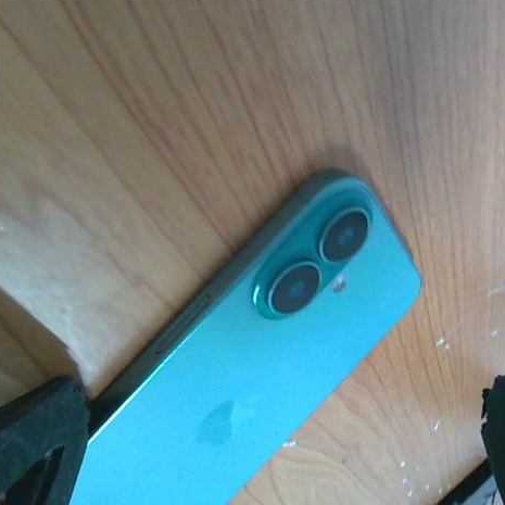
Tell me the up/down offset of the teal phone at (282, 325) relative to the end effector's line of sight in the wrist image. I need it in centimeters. 0.4 centimeters up.
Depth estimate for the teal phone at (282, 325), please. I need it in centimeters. Approximately 11.5 centimeters.
